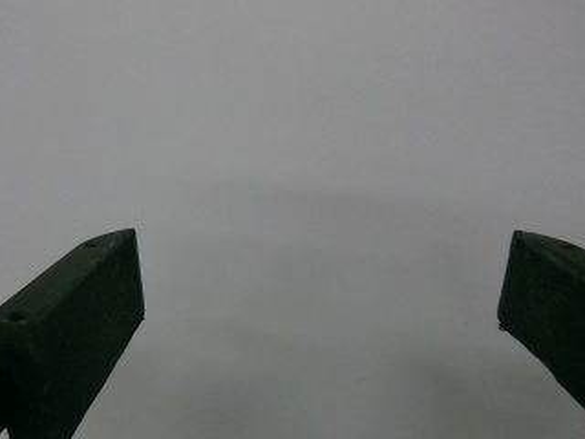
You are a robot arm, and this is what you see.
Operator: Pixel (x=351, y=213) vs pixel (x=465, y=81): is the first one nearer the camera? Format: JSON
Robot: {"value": true}
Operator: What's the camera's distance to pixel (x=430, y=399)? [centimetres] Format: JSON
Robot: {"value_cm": 11.6}
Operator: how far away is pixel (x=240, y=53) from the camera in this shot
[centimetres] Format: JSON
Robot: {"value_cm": 24.1}
